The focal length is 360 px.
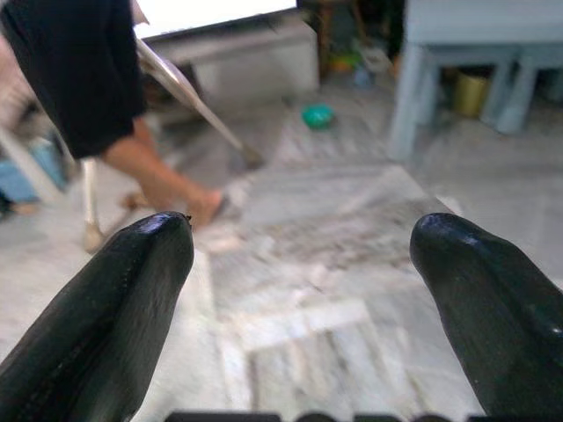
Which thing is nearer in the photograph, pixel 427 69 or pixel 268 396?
pixel 268 396

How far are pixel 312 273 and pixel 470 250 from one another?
89.2 cm

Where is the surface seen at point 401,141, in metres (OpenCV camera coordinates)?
(0.385, -0.230, 1.188)

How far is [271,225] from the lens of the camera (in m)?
1.095

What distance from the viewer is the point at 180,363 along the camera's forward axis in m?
0.818

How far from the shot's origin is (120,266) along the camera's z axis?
0.068m

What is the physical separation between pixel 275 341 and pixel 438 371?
0.355m

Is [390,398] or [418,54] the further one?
[418,54]

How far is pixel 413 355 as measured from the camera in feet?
2.561

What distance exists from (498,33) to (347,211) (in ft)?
1.985

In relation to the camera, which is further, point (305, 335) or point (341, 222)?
point (341, 222)

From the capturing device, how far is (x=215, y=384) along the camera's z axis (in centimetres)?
77.7

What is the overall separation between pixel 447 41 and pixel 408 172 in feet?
1.342

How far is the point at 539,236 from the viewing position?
0.954 meters

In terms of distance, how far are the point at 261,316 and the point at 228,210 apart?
1.330ft

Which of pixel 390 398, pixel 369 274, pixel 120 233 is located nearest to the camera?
pixel 120 233

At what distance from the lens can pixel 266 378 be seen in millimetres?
777

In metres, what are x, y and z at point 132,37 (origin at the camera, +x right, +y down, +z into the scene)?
(-0.372, -0.423, 0.872)

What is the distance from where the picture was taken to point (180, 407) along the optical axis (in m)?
0.747

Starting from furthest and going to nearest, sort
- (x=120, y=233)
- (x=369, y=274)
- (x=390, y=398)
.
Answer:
(x=369, y=274) → (x=390, y=398) → (x=120, y=233)

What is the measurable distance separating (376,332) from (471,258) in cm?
81.6

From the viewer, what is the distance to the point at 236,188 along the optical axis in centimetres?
124.0

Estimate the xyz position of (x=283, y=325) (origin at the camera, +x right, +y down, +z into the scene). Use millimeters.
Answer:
(-3, 275, 860)
